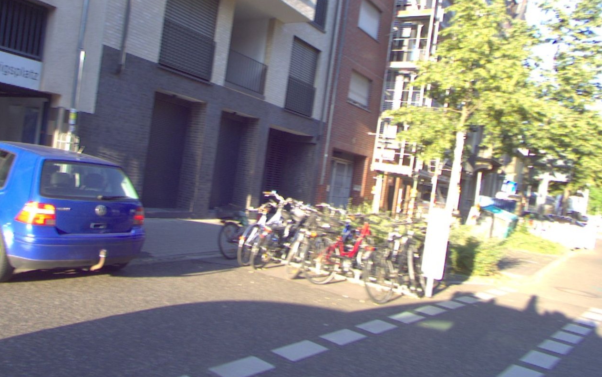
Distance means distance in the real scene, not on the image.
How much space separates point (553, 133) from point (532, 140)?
73 centimetres

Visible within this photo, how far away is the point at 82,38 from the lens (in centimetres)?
841

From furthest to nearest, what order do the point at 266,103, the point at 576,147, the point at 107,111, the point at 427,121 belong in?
1. the point at 576,147
2. the point at 266,103
3. the point at 427,121
4. the point at 107,111

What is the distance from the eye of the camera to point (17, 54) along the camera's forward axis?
7808 mm

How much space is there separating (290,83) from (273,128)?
1.45 m

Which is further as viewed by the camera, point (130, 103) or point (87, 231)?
point (130, 103)

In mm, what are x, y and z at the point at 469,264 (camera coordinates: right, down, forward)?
(3417, 1494, 10024)

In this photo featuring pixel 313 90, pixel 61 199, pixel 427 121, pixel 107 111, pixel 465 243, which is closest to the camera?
pixel 61 199

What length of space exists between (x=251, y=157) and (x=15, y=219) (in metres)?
9.42

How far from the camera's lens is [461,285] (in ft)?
29.3

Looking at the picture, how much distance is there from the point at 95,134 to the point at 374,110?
522 inches

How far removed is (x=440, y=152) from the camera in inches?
423

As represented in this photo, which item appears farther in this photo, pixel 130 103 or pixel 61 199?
pixel 130 103

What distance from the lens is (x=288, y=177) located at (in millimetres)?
17186

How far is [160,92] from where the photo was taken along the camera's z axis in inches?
427

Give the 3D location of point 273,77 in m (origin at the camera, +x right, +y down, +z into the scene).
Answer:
(-0.85, -3.16, 13.87)

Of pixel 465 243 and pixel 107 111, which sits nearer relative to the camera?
pixel 107 111

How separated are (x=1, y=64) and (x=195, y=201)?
5.42 m

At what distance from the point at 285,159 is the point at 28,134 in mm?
9363

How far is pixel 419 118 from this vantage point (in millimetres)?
11428

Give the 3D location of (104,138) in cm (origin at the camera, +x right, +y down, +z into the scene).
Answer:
(-402, -99, 927)

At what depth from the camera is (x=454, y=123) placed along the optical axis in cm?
1178

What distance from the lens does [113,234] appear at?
5.11 meters
